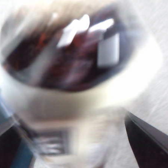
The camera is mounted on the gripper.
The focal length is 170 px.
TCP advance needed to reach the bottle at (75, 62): 174mm
